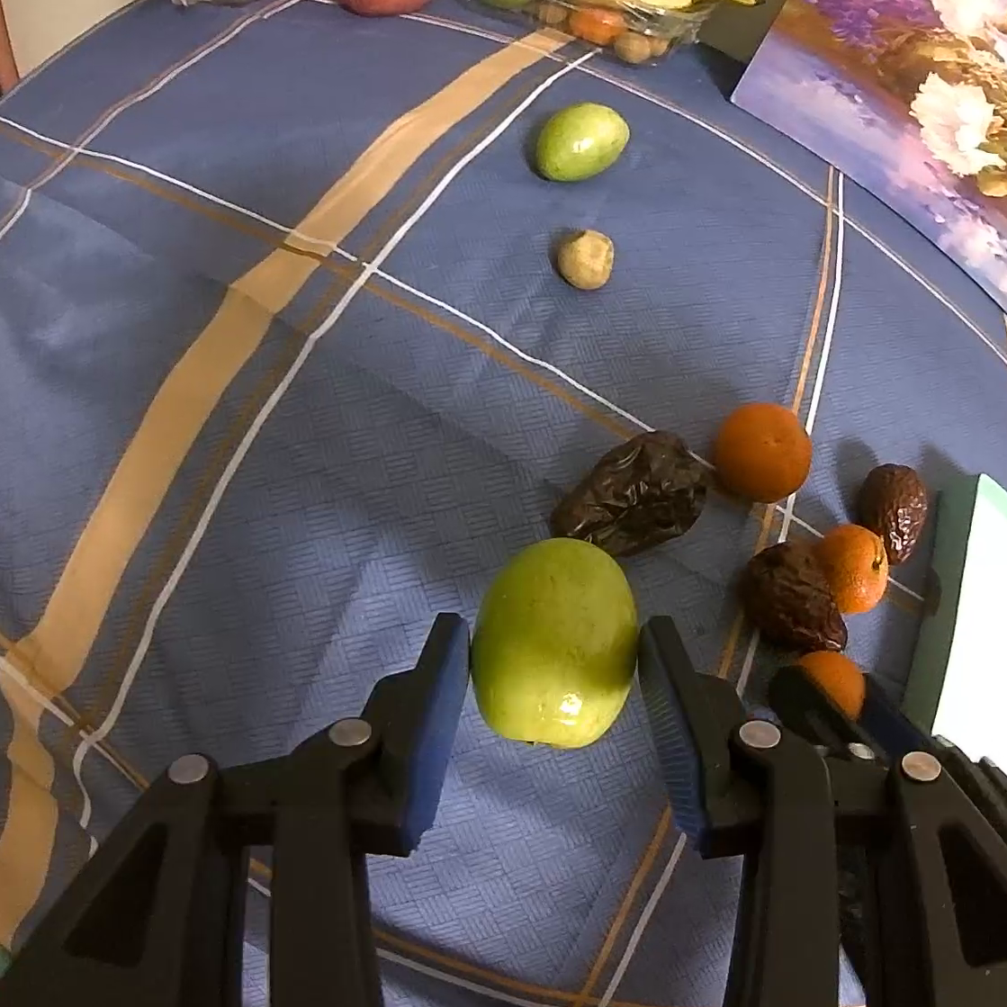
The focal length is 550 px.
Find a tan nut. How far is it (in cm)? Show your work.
Position in the image: (586, 259)
Edge pixels: (552, 260), (615, 260)
Span in pixels = 615 − 552 = 63 px
Actual span ≈ 2.6 cm
Depth = focal length × actual span / span in pixels = 550 × 2.6 / 63 = 22.7 cm
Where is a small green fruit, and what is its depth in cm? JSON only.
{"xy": [581, 142], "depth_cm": 22.0}
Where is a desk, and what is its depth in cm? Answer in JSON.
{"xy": [179, 390], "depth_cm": 17.0}
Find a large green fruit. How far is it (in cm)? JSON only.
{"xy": [554, 642], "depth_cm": 11.2}
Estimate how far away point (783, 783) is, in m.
0.066
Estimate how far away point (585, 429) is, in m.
0.202
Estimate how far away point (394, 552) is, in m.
0.173
